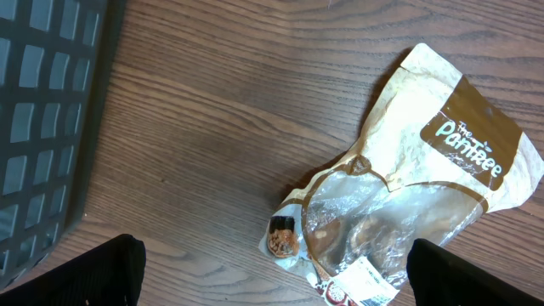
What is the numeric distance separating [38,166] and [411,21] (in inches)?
12.35

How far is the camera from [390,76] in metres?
0.240

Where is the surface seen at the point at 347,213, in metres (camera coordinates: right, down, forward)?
(0.065, 0.052, 0.241)

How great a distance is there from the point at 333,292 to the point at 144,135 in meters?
0.233

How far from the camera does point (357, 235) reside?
0.747 feet

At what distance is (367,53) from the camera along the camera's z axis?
239mm

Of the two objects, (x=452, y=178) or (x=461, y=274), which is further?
(x=452, y=178)

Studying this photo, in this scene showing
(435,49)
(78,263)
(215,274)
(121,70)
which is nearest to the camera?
(78,263)

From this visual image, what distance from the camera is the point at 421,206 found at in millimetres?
224

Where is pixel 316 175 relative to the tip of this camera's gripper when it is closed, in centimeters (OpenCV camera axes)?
(4.1, -1.4, 15.8)

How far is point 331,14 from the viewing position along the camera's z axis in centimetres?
23.8

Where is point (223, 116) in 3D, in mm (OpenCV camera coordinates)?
(-46, -36, 260)

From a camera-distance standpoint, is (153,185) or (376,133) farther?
(153,185)

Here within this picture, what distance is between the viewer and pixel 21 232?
0.202 meters

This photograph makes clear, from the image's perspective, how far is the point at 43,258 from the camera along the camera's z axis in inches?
9.52

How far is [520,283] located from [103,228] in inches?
16.28

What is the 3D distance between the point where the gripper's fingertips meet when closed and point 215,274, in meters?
0.219

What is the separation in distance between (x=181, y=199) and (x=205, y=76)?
0.123 meters

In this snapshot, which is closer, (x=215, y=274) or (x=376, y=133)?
(x=376, y=133)

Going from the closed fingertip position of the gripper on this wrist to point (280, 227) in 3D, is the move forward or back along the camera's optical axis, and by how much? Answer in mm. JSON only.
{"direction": "forward", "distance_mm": 138}

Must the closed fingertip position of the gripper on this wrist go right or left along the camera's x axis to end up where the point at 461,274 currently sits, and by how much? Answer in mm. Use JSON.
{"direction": "right", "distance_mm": 49}

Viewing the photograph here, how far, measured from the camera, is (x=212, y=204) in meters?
0.275

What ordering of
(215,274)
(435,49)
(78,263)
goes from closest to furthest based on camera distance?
(78,263) → (435,49) → (215,274)

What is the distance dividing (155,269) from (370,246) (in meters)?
0.222

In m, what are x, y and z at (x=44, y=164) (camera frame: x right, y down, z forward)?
(-0.170, 0.008, 0.203)

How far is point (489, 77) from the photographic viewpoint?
23.2 cm

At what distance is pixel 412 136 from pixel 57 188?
292 millimetres
